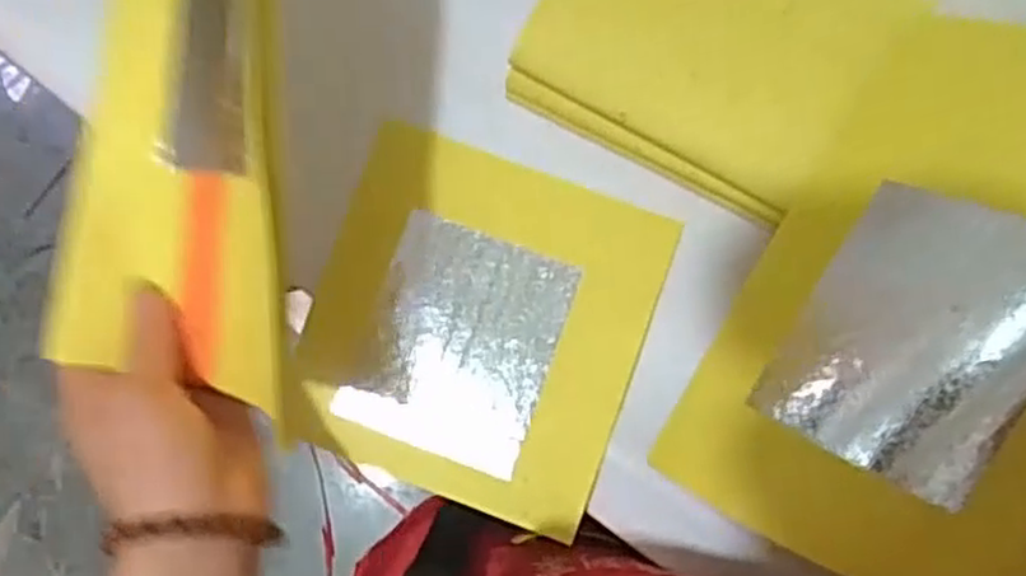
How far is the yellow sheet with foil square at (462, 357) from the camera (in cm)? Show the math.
Edges: (537, 170), (419, 489)
Physical span ≈ 16.1 cm
Span in pixels = √((537 - 419)² + (489 - 170)²) = 340 px
Focal length ≈ 940 px
Depth = focal length · physical span / span in pixels = 940 · 16.1 / 340 = 44.5 cm
